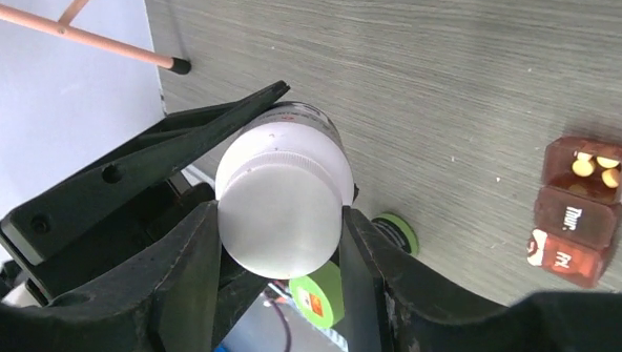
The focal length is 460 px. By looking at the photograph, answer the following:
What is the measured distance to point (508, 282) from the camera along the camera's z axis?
34.5 cm

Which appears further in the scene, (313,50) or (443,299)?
(313,50)

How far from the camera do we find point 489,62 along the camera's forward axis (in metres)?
0.287

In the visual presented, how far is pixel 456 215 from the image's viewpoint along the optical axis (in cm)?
35.5

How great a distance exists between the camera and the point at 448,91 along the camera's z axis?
0.316 metres

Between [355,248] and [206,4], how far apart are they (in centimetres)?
44.7

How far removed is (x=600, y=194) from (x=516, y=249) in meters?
0.086

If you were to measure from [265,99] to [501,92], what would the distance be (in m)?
0.170

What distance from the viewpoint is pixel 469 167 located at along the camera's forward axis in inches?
12.93

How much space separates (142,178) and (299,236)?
0.082 meters

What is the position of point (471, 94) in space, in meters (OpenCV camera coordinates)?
(0.106, -0.055, 0.305)

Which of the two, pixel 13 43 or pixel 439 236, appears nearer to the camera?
pixel 439 236

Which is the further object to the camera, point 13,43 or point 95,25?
point 95,25

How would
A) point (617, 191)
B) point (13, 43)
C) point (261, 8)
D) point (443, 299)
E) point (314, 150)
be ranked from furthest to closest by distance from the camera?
1. point (13, 43)
2. point (261, 8)
3. point (617, 191)
4. point (314, 150)
5. point (443, 299)

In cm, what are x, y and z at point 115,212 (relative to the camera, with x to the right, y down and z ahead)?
(-8.9, 1.7, 20.3)

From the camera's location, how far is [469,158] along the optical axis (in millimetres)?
326

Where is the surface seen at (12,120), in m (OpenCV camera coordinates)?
(-0.422, -0.079, 0.615)

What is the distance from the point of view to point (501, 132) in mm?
300

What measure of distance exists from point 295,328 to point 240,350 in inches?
10.68

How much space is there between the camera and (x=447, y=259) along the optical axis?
379 millimetres

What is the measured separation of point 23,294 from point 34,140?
1.838ft

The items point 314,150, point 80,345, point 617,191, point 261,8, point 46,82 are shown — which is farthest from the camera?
point 46,82

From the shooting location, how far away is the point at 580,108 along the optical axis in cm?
26.0
